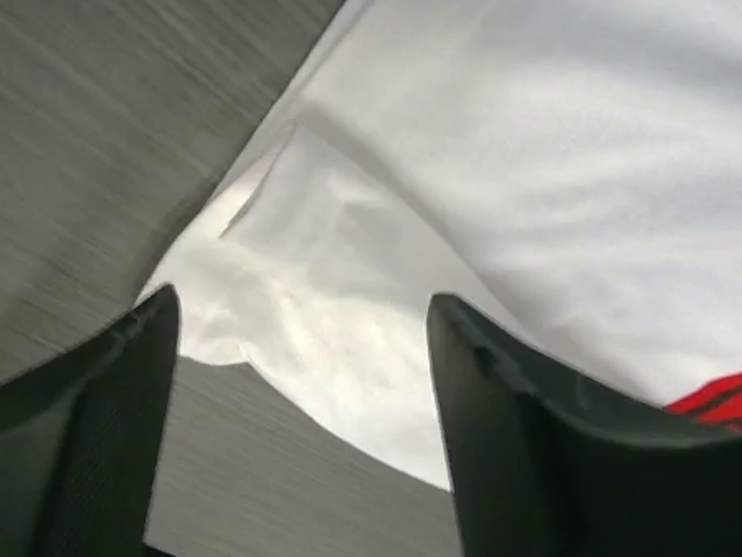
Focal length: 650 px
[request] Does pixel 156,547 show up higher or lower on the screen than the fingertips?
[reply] Lower
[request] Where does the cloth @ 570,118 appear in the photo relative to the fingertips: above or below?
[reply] Above
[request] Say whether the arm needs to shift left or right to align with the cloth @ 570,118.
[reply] Right
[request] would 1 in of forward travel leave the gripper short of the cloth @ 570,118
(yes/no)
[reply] Yes
